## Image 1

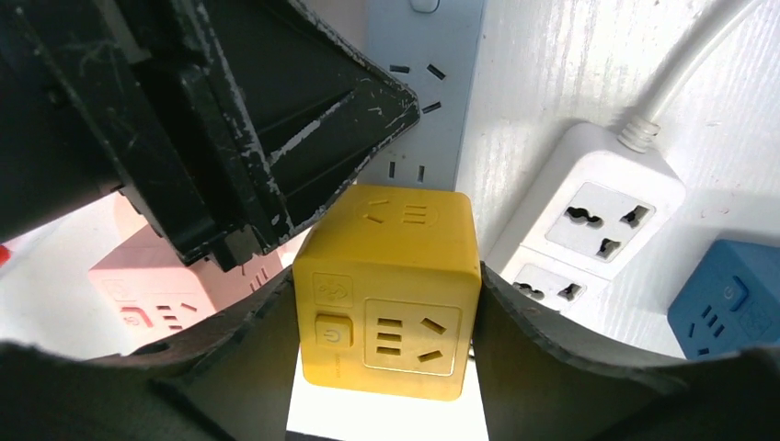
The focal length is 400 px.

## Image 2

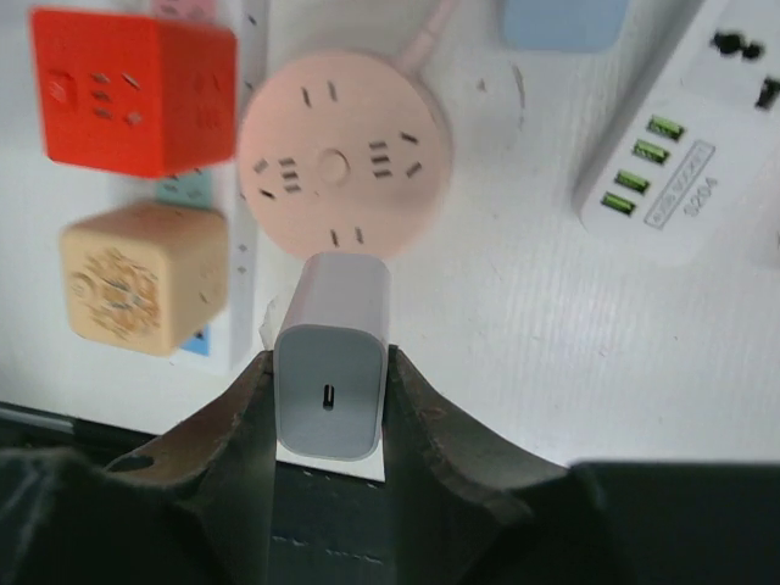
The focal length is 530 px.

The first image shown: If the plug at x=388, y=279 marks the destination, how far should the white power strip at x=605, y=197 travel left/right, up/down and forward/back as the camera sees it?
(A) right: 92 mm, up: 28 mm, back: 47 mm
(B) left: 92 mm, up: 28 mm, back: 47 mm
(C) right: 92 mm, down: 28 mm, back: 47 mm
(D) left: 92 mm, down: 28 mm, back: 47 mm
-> (D) left: 92 mm, down: 28 mm, back: 47 mm
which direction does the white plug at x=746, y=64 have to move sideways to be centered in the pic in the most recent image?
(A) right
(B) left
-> (B) left
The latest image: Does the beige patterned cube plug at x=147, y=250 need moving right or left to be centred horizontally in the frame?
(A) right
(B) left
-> (A) right
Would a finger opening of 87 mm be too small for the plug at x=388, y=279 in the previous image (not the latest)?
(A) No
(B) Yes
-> (A) No
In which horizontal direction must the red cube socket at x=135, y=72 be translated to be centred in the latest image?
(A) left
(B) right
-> (B) right
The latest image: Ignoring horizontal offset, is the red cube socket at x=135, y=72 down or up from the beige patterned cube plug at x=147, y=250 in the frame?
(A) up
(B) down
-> (A) up
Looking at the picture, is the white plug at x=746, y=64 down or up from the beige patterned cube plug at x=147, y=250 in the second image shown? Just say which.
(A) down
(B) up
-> (B) up
